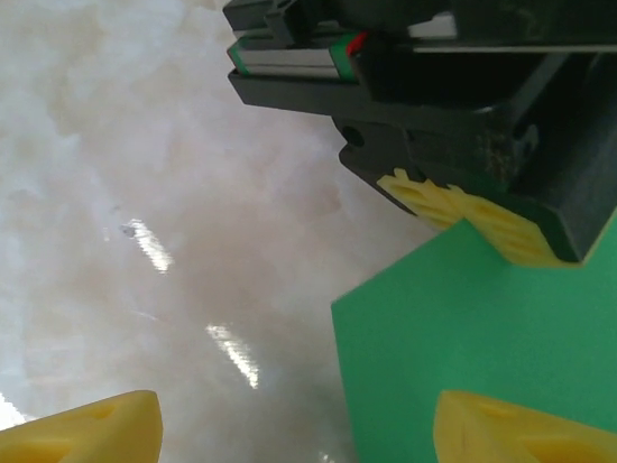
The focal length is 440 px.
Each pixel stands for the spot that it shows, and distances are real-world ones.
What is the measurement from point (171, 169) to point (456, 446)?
12.8 cm

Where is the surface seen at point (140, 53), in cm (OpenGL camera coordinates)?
(-6.8, 7.2, -17.8)

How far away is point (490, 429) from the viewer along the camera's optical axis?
71 mm

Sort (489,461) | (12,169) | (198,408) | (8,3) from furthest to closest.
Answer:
1. (8,3)
2. (12,169)
3. (198,408)
4. (489,461)

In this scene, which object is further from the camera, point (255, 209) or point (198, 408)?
point (255, 209)

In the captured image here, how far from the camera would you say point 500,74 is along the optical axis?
0.228 ft

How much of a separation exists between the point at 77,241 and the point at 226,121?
2.73 inches

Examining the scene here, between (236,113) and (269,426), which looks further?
(236,113)

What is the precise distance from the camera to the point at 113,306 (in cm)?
14.2

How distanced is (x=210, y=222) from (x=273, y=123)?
47mm

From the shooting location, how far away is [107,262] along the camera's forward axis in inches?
5.78

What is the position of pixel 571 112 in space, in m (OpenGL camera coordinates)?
(0.048, 0.022, -0.081)

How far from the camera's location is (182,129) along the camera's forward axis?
0.17m

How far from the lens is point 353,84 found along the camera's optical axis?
81 millimetres

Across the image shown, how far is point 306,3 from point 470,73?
3.4 centimetres

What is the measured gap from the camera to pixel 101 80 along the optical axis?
0.17m

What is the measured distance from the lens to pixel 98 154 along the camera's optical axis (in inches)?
6.33

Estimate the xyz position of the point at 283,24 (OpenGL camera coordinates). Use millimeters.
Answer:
(-5, 40, -86)

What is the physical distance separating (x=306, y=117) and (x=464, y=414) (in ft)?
0.42

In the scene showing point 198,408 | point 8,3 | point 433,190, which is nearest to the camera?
point 433,190

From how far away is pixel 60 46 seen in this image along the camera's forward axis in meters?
0.18

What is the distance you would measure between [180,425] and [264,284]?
51 millimetres

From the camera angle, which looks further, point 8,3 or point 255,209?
point 8,3
